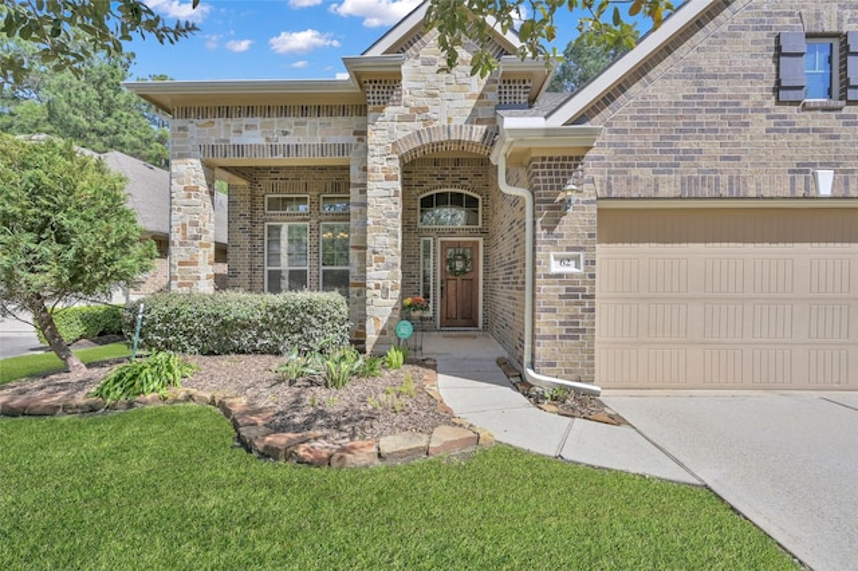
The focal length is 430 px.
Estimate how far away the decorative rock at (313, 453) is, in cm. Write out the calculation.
Endpoints: (290, 450), (331, 458)
True size ≈ 31.4 cm
Apparent size = √((331 − 290)² + (458 − 450)²) = 42 px
Depth = focal length × true size ÷ apparent size = 430 × 31.4 ÷ 42 = 321.5 cm
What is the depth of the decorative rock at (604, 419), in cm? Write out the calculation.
Endpoints: (588, 416), (621, 423)
True size ≈ 33.5 cm
Apparent size = √((621 − 588)² + (423 − 416)²) = 34 px
Depth = focal length × true size ÷ apparent size = 430 × 33.5 ÷ 34 = 423.7 cm
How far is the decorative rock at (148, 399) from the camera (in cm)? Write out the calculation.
Endpoints: (134, 402), (161, 399)
True size ≈ 29.5 cm
Apparent size = √((161 − 134)² + (402 − 399)²) = 27 px
Depth = focal length × true size ÷ apparent size = 430 × 29.5 ÷ 27 = 469.8 cm
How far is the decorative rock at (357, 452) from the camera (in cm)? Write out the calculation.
Endpoints: (330, 456), (378, 453)
True size ≈ 36.6 cm
Apparent size = √((378 − 330)² + (456 − 453)²) = 48 px
Depth = focal length × true size ÷ apparent size = 430 × 36.6 ÷ 48 = 327.9 cm
